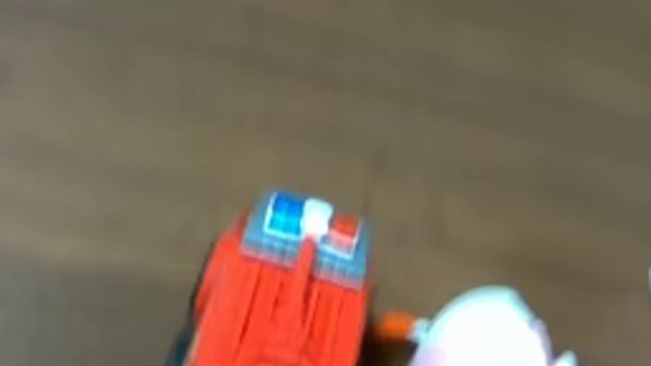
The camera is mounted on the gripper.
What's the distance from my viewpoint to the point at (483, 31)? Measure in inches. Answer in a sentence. The camera is separated from the point at (483, 31) by 20.4 inches.
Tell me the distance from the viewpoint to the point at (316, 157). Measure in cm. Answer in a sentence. The estimated depth of the point at (316, 157) from the camera is 39.7 centimeters.
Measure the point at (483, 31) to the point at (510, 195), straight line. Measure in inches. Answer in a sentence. distance from the point at (483, 31) to the point at (510, 195) is roughly 5.6 inches
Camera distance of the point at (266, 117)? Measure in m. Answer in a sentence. The point at (266, 117) is at a depth of 0.407 meters.
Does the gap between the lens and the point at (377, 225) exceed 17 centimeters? Yes
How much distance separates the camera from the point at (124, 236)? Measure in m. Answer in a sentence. The point at (124, 236) sits 0.337 meters from the camera.
